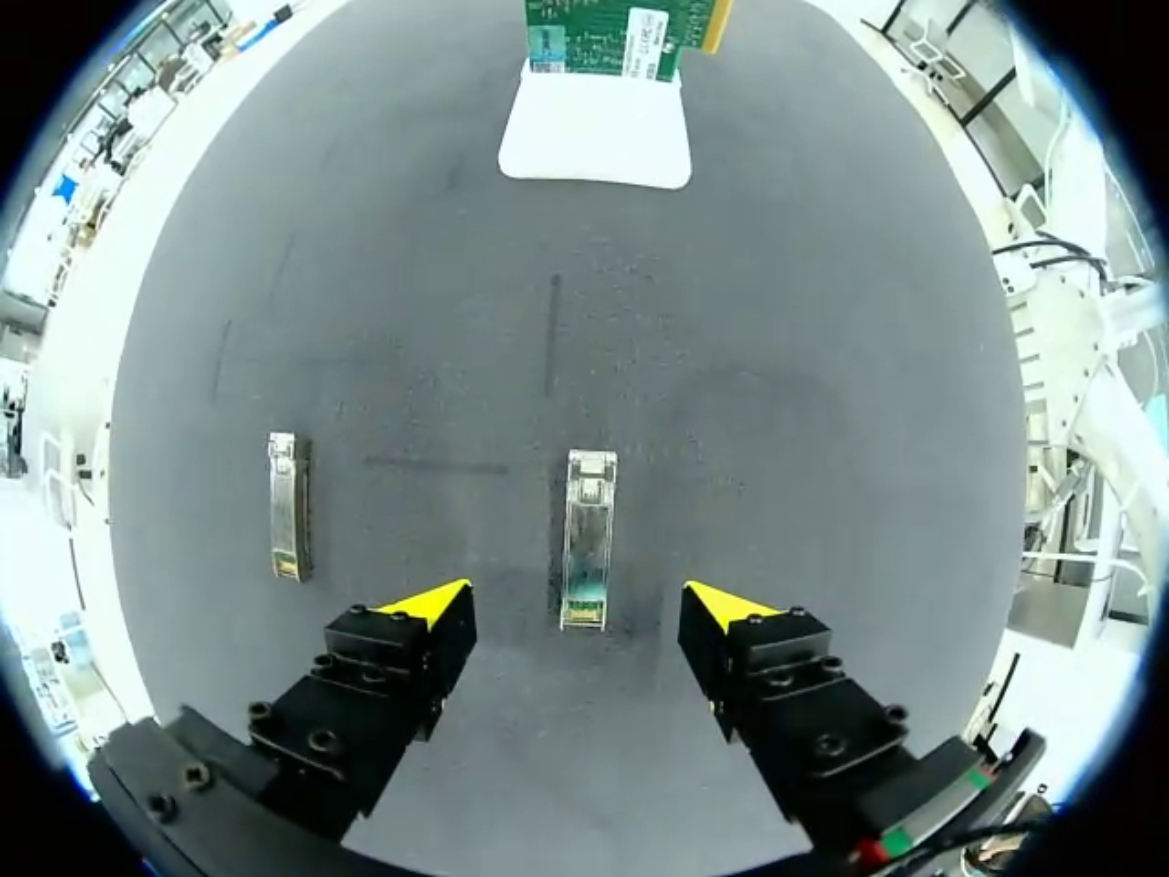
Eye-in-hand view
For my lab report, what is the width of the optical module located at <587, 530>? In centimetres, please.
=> About 1.5 centimetres
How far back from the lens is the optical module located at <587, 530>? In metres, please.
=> About 0.114 metres
